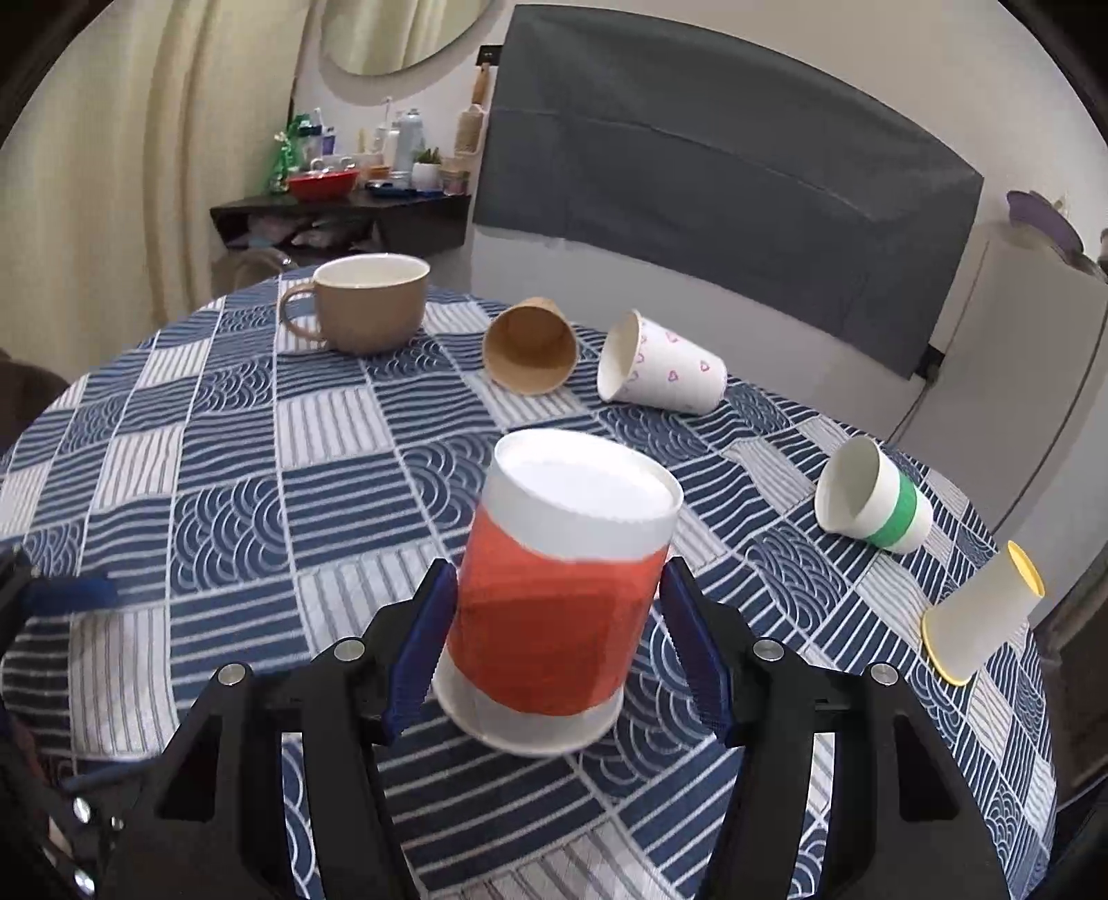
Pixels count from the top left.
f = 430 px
If the beige mug were nudged toward the picture's centre line, which way would it travel, right or left?
(A) left
(B) right
B
Suppose the picture is shown in a mirror. Does the beige mug then appear on the right?
(A) no
(B) yes
B
Is the horizontal gap from the green-banded cup @ <873, 499> to the right edge bigger than half the image width?
(A) no
(B) yes
A
Cropping away the upper part of the picture bit by bit, which of the brown paper cup @ <530, 347> or the green-banded cup @ <873, 499> is the last to remain?
(A) the green-banded cup
(B) the brown paper cup
A
